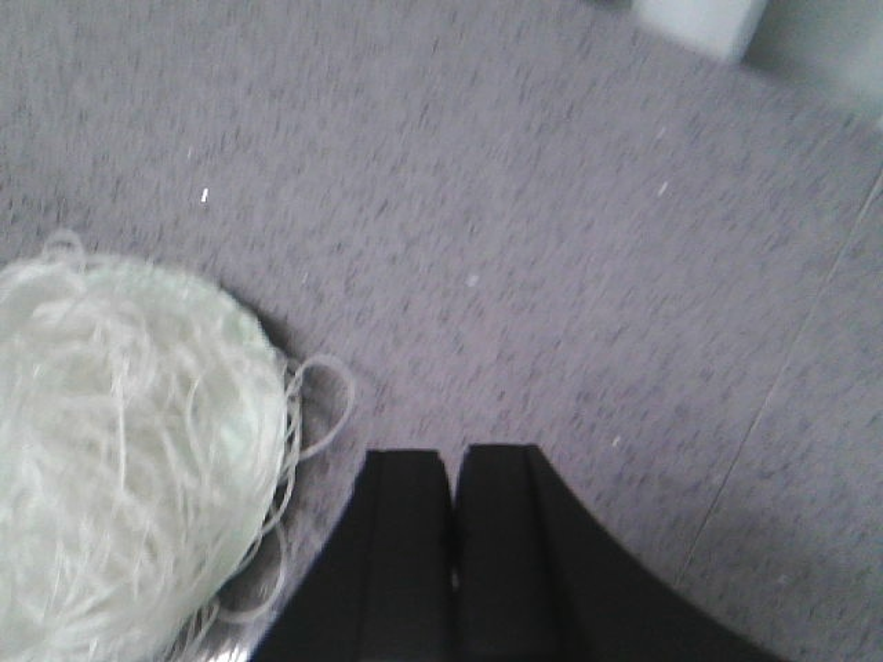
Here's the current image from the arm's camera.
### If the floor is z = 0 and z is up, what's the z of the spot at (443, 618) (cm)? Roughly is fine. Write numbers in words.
Twenty-five centimetres

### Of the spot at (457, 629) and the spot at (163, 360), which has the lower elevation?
The spot at (163, 360)

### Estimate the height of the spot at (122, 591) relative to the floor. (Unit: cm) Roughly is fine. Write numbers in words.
Six centimetres

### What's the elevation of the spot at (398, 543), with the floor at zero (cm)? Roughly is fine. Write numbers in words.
Twenty-four centimetres

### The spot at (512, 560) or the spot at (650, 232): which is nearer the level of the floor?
The spot at (650, 232)

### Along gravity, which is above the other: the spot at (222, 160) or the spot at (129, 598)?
The spot at (129, 598)

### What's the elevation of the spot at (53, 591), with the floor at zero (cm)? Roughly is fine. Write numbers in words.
Six centimetres

